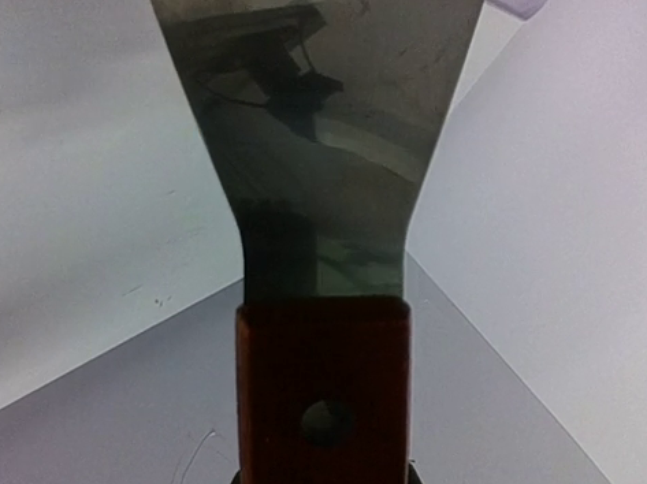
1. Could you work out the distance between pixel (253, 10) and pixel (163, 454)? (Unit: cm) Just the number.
40.5
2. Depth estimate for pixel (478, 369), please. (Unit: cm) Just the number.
67.2
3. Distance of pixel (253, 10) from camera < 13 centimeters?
yes
